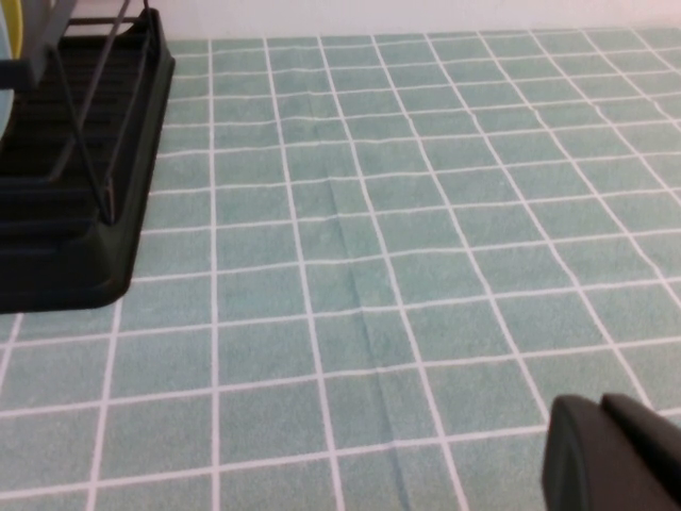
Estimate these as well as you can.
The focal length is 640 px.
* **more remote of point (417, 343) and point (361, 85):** point (361, 85)
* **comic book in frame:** false
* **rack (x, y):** (75, 213)
